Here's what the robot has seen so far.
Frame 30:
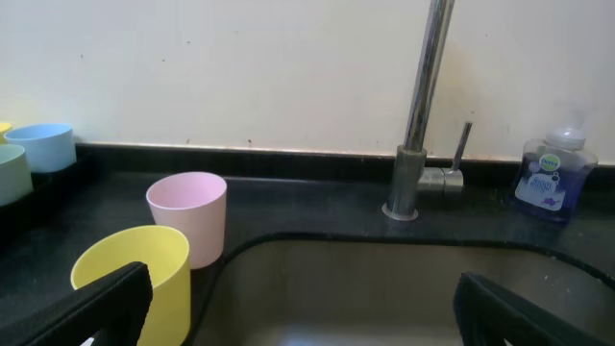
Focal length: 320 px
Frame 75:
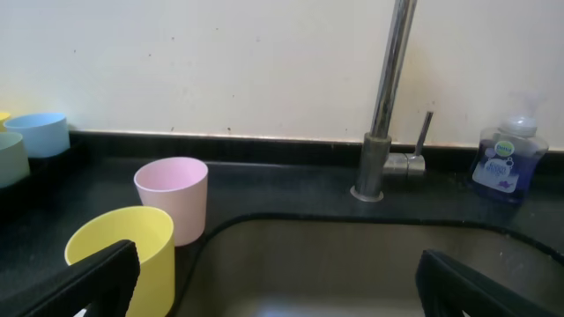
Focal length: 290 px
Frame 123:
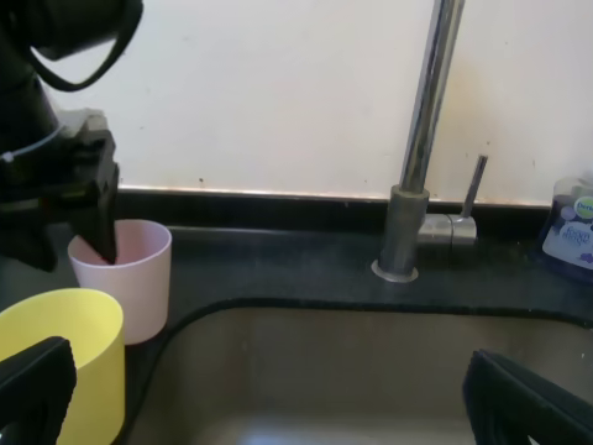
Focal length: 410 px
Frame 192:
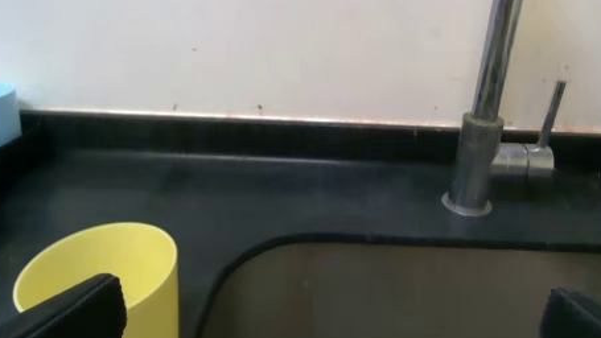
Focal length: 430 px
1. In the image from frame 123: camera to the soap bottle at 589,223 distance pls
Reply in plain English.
It's about 17.7 inches away.
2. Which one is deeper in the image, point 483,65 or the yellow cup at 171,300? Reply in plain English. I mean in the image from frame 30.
Point 483,65 is deeper.
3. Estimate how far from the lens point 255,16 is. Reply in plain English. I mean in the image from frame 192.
17.8 inches from the camera.
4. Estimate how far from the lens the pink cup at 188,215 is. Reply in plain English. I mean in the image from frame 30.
It's 11.3 inches away.
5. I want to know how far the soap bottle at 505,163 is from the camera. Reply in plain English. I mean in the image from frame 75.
17.0 inches.
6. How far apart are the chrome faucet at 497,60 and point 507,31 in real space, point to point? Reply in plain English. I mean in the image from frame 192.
roughly 1.0 inches
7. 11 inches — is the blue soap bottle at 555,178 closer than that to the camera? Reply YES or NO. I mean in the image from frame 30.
NO
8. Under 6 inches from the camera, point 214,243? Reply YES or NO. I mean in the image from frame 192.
NO
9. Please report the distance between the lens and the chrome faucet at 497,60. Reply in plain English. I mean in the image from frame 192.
Its depth is about 13.7 inches.
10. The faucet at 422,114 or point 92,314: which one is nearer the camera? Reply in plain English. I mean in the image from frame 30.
point 92,314
